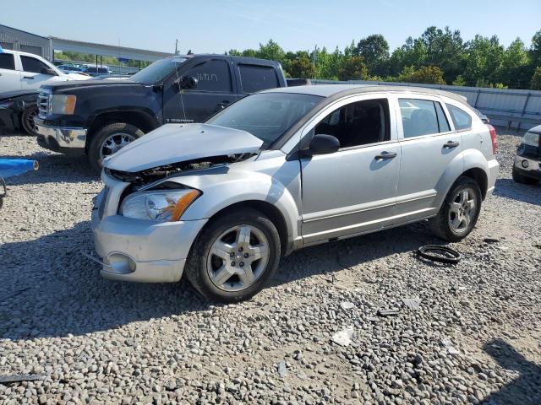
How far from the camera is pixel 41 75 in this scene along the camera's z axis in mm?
12492

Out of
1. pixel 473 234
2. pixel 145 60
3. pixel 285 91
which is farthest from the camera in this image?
pixel 145 60

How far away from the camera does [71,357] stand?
112 inches

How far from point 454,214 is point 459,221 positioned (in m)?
0.12

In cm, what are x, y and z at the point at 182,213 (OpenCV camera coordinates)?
(-65, 8, 326)

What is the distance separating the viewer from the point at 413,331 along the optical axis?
11.0 ft

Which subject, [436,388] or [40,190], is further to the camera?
[40,190]

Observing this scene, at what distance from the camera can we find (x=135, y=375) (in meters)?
2.71

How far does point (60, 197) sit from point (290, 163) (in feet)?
13.3

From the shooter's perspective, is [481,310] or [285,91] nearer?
[481,310]

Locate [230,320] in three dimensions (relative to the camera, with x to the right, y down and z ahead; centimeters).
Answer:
(-31, 90, 338)

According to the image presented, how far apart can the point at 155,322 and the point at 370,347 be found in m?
1.58

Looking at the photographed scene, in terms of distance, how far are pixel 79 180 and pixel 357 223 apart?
4969mm

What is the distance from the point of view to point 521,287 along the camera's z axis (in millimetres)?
4238

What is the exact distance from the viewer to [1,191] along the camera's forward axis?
6.45 metres

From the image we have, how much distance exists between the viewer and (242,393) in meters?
2.60

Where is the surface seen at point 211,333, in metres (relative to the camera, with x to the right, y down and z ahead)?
(-0.42, 0.95, 3.21)

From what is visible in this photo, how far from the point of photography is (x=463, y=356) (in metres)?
3.08

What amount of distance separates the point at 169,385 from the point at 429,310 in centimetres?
221

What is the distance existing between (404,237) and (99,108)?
5.00 meters

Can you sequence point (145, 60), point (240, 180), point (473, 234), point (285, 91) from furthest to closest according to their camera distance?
point (145, 60) > point (473, 234) > point (285, 91) > point (240, 180)

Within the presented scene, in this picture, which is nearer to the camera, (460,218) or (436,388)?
(436,388)

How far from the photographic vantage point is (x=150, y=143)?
3.85m
